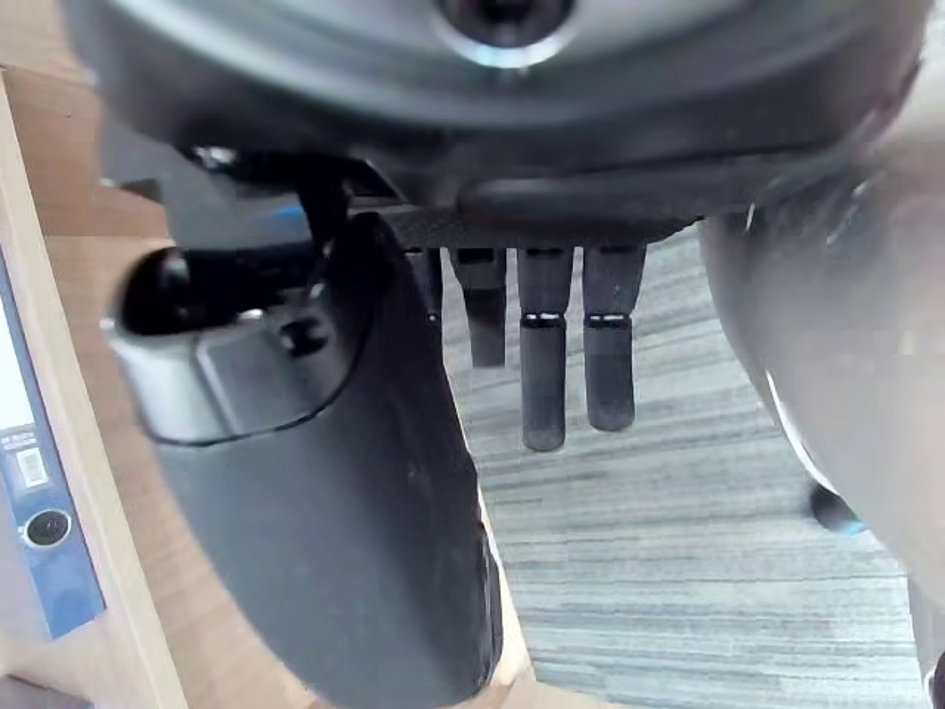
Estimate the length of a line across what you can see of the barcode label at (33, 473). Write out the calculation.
Real size ≈ 2.7 cm
Edges: (25, 449), (38, 487)
Apparent size = √((38 - 25)² + (487 - 449)²) = 40 px
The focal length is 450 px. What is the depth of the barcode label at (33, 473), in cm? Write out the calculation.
Depth = focal length × real size / apparent size = 450 × 2.7 / 40 = 30.4 cm
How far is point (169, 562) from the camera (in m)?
0.373
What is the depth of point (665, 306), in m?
0.600
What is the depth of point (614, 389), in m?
0.146
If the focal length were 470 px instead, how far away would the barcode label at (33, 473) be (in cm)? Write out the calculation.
Depth = focal length × real size / apparent size = 470 × 2.7 / 40 = 31.7 cm
